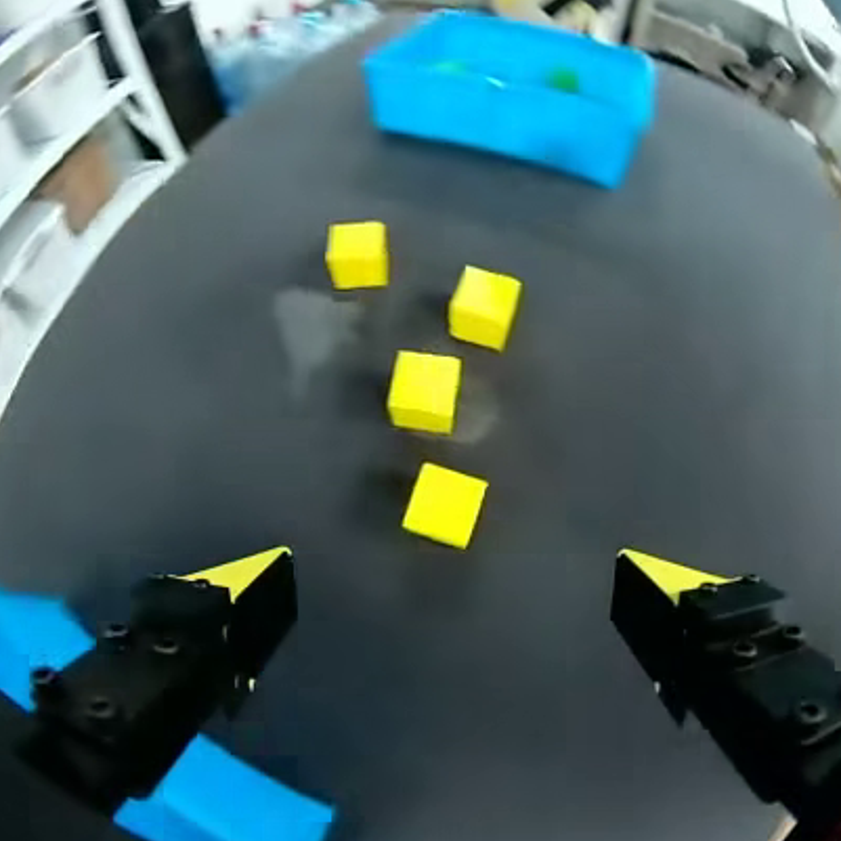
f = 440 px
Starting at the binned yellow cube located at <485, 296> in the picture, would you move down or up to reach the blue plastic bin located at <466, 80>?
(A) up
(B) down
A

Would the binned yellow cube located at <485, 296> be narrow enough to fit between fingers spread 20 mm apart?
(A) Yes
(B) No
B

